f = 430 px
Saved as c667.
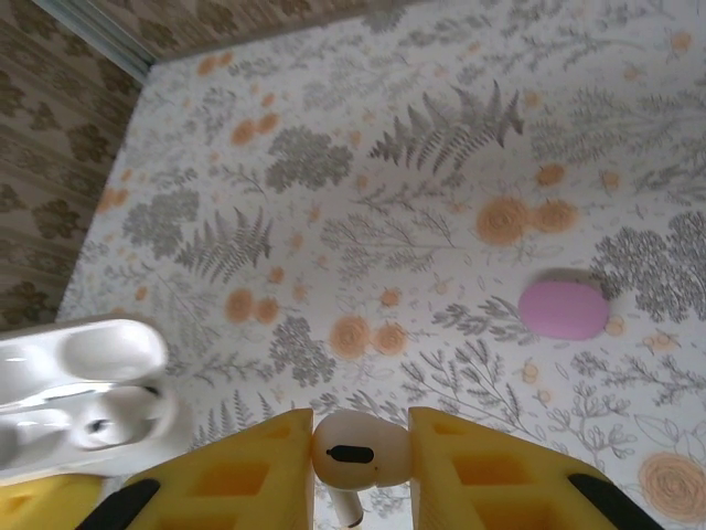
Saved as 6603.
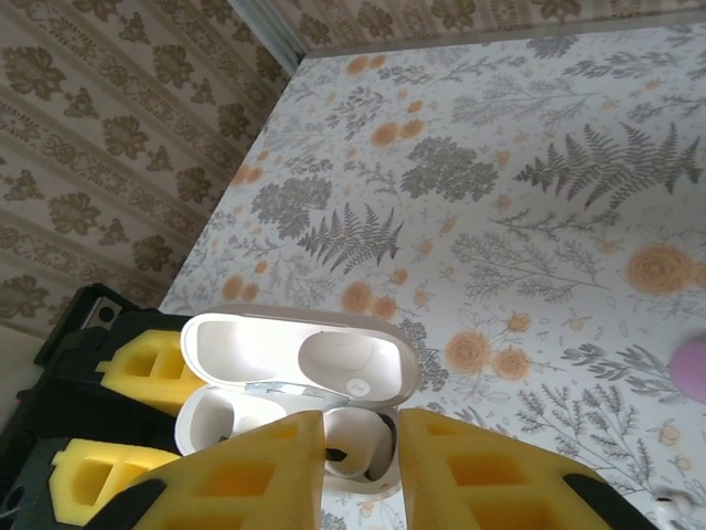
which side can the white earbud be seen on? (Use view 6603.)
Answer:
right
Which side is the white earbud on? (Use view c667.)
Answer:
left
